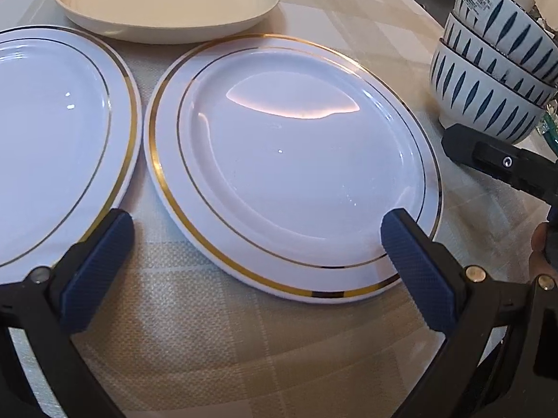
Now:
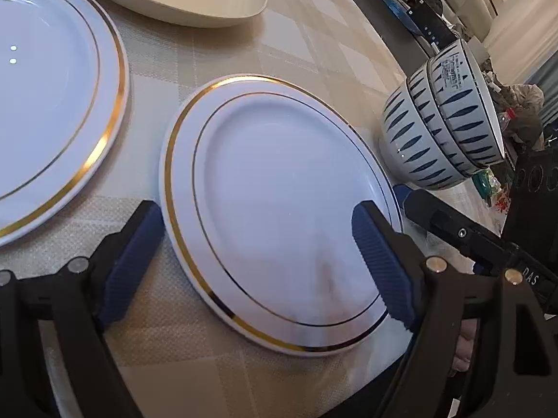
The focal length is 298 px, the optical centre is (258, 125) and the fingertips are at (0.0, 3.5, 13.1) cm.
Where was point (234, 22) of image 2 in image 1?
[248, 25]
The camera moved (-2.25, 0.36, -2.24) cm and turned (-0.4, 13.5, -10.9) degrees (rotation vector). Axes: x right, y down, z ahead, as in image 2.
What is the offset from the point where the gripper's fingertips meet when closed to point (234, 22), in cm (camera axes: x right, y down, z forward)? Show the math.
Same point in image 1: (248, 25)
Lens distortion: small
Corrected for the turn = (248, 25) rotated by (0.4, -13.5, 10.9) degrees = (196, 13)
Shift in x = 196 - 234 = -38 px
Pixels from centre = 196 - 258 = -62 px
Depth = (focal length * move right - pixels from centre * move ahead) / shift = (298 * (-2.25) - (-62) * (-2.24)) / (-38) = (-670.5 - 138.88) / (-38) = -809.38 / (-38) = 21.3 cm
Right of the camera ≈ -1.8 cm
Down from the camera ≈ -7.7 cm
Offset = (right, down, depth) - fingertips = (-1.8, -7.7, 21.3) - (0.0, 3.5, 13.1) = (-1.8, -11.2, 8.2) cm
If I closed now, would that point be between the fingertips? no
